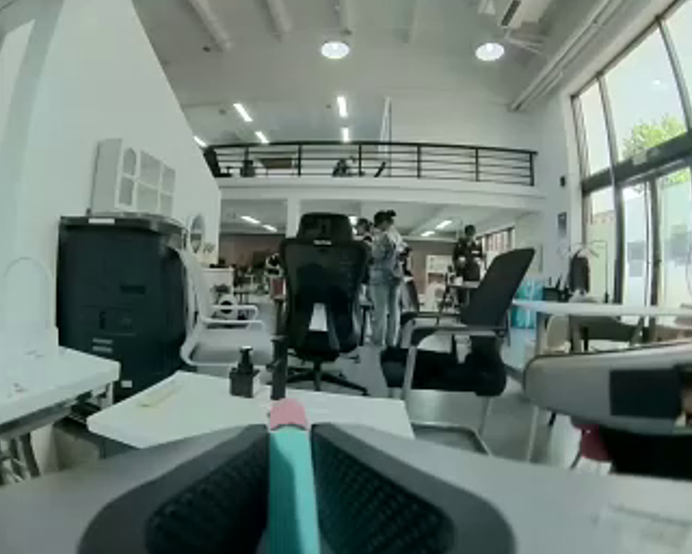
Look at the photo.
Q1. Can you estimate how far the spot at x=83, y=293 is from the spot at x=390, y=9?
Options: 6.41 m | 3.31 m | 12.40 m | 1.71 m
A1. 6.41 m

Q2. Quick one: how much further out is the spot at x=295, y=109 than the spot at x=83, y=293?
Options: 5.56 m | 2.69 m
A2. 5.56 m

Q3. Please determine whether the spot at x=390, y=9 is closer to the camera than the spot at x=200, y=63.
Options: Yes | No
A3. Yes

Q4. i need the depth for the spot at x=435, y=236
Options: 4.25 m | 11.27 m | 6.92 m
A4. 6.92 m

